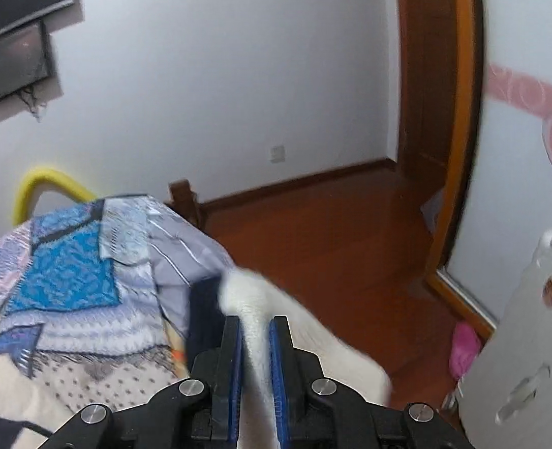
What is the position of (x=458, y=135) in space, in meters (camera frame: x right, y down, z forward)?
(0.583, -0.293, 0.852)

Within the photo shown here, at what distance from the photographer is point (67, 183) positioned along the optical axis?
1.317 m

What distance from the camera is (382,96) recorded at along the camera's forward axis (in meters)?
1.915

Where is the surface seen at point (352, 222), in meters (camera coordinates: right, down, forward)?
(0.407, -0.013, 1.641)

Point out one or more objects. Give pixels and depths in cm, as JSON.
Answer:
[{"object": "reddish wooden floor", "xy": [337, 229], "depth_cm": 159.1}, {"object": "bedspread", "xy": [68, 270], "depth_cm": 57.8}]

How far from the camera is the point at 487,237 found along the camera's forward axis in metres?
0.885

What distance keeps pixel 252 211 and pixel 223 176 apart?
0.256m

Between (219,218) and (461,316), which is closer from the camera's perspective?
(461,316)

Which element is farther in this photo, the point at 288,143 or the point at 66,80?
the point at 288,143

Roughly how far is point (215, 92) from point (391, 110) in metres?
1.205

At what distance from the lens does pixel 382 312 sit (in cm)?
112.8

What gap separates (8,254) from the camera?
607 millimetres

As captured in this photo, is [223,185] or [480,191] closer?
[480,191]

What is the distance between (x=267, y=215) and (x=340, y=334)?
0.853 meters

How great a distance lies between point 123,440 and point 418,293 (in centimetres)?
131.4

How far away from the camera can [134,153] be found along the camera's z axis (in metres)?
1.448

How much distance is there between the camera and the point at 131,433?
0.057 m

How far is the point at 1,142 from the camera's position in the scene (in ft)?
3.490
